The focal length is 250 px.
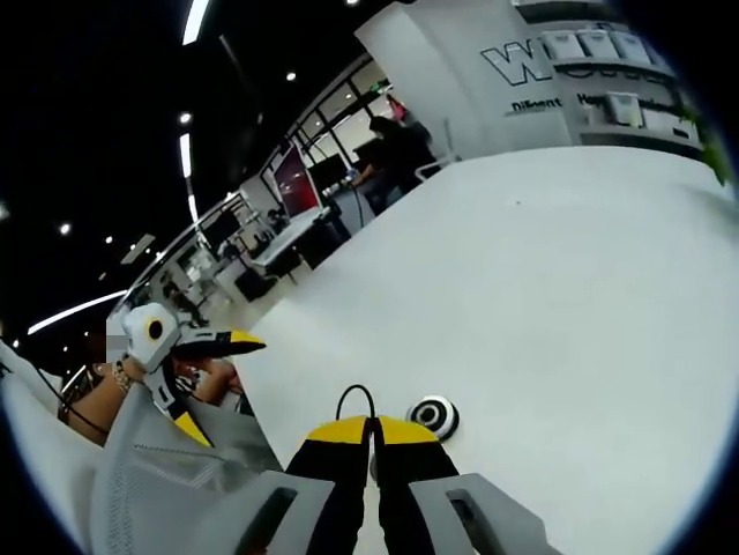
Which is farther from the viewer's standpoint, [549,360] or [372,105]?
[372,105]

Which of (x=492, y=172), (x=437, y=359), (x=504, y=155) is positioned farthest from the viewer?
(x=504, y=155)

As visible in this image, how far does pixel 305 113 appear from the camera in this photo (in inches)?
125.47

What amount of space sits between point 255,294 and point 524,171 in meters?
3.723

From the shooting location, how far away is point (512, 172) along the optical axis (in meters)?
0.565

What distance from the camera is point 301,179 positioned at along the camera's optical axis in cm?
66.8

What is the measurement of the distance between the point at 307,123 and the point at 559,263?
4.622 metres

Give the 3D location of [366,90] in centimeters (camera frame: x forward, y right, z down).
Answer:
(254.6, -7.8, -289.3)

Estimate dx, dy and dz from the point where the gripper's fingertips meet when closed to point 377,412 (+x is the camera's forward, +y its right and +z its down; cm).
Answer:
(9.8, 0.1, 5.4)

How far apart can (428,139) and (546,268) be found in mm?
2255

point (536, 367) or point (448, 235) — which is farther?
point (448, 235)

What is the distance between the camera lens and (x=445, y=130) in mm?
1761

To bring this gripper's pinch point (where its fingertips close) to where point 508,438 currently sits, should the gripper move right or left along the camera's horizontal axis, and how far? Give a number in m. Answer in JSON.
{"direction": "right", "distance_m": 0.100}

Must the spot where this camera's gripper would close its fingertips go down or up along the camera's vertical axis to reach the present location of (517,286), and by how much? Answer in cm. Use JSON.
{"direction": "up", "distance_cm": 7.4}

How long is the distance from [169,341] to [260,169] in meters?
5.679

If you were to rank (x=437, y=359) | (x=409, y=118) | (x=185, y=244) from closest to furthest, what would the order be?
(x=437, y=359) < (x=409, y=118) < (x=185, y=244)

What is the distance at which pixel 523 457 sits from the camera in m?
0.123

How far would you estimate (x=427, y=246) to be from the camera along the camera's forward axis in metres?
0.445

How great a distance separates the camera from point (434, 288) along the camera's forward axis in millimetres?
337

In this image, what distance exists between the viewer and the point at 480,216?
1.439 feet

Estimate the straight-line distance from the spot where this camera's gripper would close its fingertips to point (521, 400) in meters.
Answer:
0.125

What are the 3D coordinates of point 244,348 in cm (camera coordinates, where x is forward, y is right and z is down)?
(27.9, -16.4, 6.7)

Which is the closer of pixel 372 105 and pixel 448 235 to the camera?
pixel 448 235

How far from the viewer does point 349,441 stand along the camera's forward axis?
0.076 meters

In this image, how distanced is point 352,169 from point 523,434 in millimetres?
2360

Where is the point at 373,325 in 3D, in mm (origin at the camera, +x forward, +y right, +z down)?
(340, 2, 41)

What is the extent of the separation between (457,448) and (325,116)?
4.426 metres
